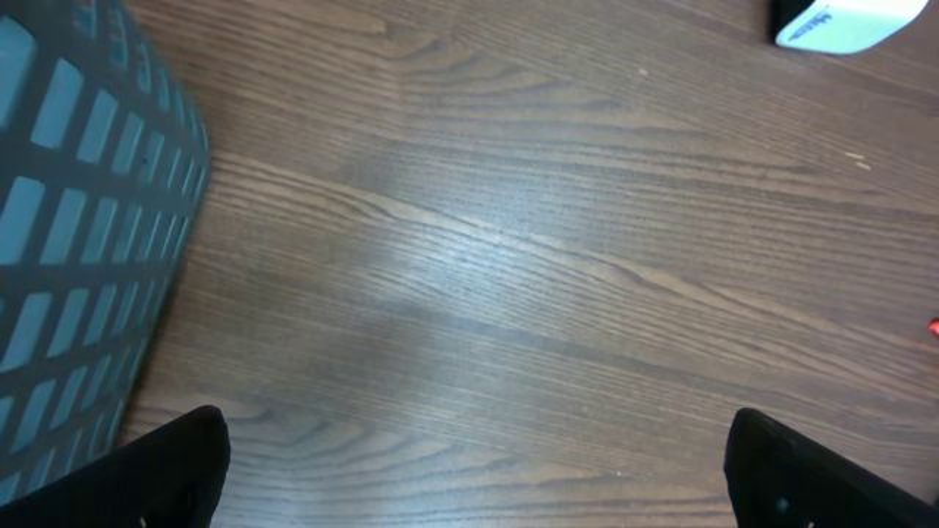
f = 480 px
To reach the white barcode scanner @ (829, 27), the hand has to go right.
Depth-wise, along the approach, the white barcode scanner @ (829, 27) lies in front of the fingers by 34.2 cm.
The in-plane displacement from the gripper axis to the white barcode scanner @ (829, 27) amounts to 27.9 cm to the right and 7.7 cm up.
